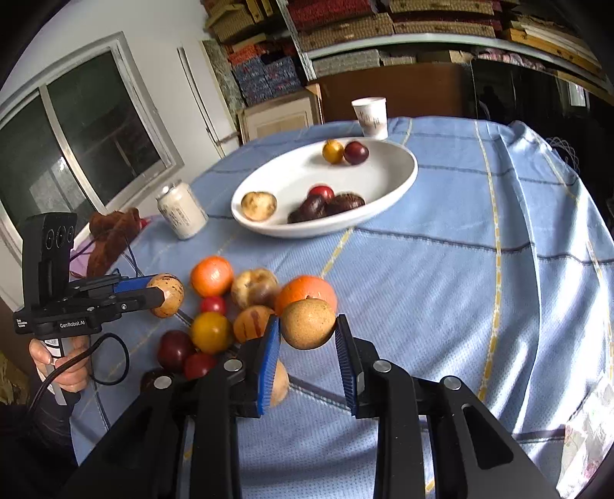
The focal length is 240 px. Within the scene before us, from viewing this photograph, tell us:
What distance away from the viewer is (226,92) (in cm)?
131.9

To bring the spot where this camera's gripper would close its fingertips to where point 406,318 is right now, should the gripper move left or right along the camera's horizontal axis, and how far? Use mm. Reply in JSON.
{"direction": "right", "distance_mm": 72}

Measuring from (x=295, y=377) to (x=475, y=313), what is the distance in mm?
144

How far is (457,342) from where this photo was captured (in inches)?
5.31

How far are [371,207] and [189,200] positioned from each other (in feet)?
0.93

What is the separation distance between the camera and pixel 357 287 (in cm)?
19.9

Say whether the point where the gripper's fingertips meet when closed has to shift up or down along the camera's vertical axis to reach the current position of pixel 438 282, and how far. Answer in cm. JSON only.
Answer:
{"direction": "up", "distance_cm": 2.0}

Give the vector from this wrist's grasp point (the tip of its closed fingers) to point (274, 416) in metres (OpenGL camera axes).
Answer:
(-0.025, -0.072, -0.010)

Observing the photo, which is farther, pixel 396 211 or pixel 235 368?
pixel 396 211

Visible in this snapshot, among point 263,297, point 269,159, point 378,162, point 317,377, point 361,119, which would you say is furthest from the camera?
point 269,159

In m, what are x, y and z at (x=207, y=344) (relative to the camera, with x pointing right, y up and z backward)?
(-0.082, -0.066, -0.170)

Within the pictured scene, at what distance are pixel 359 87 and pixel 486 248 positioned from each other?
1246 millimetres

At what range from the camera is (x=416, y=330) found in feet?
0.51

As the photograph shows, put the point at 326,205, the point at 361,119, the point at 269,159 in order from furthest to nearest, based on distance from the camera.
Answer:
1. the point at 269,159
2. the point at 361,119
3. the point at 326,205

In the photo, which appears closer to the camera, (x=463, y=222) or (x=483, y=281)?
(x=483, y=281)

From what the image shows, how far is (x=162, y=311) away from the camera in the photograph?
0.623 feet

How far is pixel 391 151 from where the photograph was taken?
310mm

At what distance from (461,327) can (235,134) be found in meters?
1.81

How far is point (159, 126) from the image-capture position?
1079mm

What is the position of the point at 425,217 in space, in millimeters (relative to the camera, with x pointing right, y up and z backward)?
(128, 49, -232)

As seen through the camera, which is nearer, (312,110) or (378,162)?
(378,162)

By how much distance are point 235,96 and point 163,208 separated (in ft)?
5.25

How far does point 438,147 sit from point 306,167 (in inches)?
9.72

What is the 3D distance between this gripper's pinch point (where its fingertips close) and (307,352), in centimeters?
5.2

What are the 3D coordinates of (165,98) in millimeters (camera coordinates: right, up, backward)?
(-893, 1025, -1008)

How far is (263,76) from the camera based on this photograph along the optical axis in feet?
4.08

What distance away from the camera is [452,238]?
200mm
